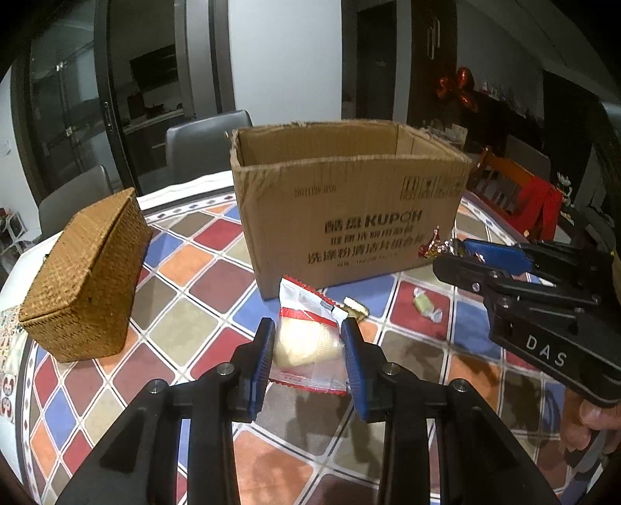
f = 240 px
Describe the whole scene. A table with a multicoloured diamond tile pattern holds an open brown box, a woven basket lying tilted, and a few small wrapped items. A black two-jaw gripper is at a clear packet with red edges in the foreground, and a second black gripper comes in from the right with a hand near it. Chairs, glass doors and a white wall are in the background.
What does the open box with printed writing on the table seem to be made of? Brown cardboard
How far apart are the cardboard box @ column 349, row 202 and point column 259, row 149 in real space, point to point (millimetres)? 156
Out of the cardboard box @ column 349, row 202 and point column 259, row 149, which one is the farther away? point column 259, row 149
Where along the depth axis is point column 422, row 89, counting from the camera (millimetres)? 1760
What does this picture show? A black gripper reaches toward a small clear and red packet on a colourful tiled-pattern table, with containers nearby and another gripper at the right.
